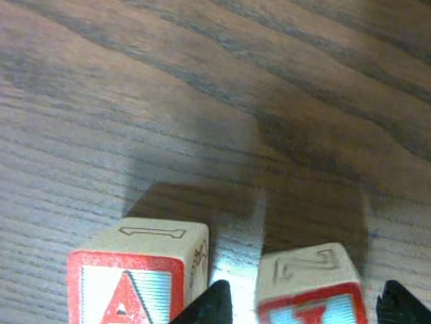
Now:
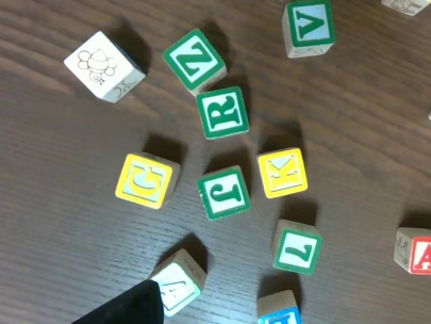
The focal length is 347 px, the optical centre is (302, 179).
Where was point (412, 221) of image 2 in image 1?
[157, 201]
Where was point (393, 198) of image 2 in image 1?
[96, 142]
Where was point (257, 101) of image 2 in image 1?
out of view
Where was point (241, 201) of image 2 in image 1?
out of view
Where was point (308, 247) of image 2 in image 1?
out of view
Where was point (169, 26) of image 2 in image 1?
out of view
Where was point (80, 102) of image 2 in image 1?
out of view
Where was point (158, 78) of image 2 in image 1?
out of view
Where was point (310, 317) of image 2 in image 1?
out of view
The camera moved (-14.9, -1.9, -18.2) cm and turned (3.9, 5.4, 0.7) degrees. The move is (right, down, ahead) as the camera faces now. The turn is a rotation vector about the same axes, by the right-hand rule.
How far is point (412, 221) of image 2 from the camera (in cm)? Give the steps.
In image 1: (157, 201)
Lens distortion: small
Without the rotation = (157, 201) rotated by (-3.9, -5.4, -0.7) degrees = (116, 229)
Shift in x = 116 - 412 = -296 px
Pixels from centre = 116 - 302 = -186 px
Depth = (focal length · move right - pixels from centre · move ahead) / shift = (347 · (-14.9) - (-186) · (-18.2)) / (-296) = (-5170.3 - 3385.2) / (-296) = -8555.5 / (-296) = 28.9 cm
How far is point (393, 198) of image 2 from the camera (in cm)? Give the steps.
In image 1: (96, 142)
Lens distortion: small
Without the rotation = (96, 142) rotated by (-3.9, -5.4, -0.7) degrees = (50, 167)
Shift in x = 50 - 393 = -343 px
Pixels from centre = 50 - 302 = -252 px
Depth = (focal length · move right - pixels from centre · move ahead) / shift = (347 · (-14.9) - (-252) · (-18.2)) / (-343) = (-5170.3 - 4586.4) / (-343) = -9756.7 / (-343) = 28.4 cm
